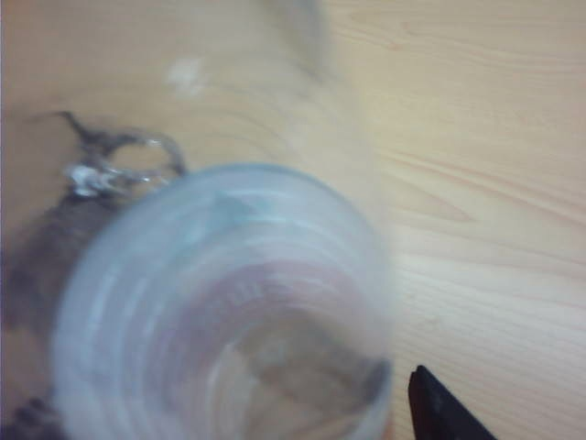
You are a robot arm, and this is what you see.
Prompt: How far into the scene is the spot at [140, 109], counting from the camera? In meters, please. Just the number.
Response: 0.334

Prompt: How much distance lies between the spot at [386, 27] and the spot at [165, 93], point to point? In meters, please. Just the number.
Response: 0.189

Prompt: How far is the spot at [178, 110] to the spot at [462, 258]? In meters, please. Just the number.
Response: 0.234

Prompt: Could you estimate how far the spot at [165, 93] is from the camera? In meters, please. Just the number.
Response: 0.341

